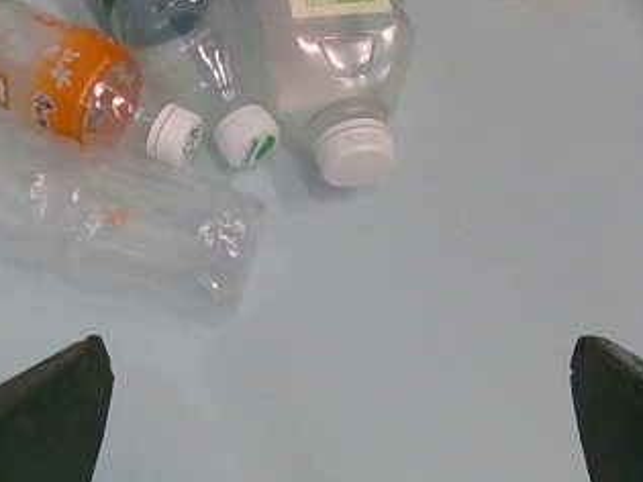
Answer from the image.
From the lens, the spot at pixel (407, 325) is about 41 cm away.
The spot at pixel (605, 131) and the spot at pixel (64, 137) differ in depth, and the closer of them is the spot at pixel (64, 137).
The spot at pixel (407, 325) and the spot at pixel (501, 358) sit about 5 cm from each other.
The spot at pixel (480, 72) sits 49 cm from the camera.
From where the picture was taken, the spot at pixel (43, 56) is about 39 cm away.
The Euclidean distance from the spot at pixel (519, 284) to the spot at pixel (480, 72) measures 14 cm.
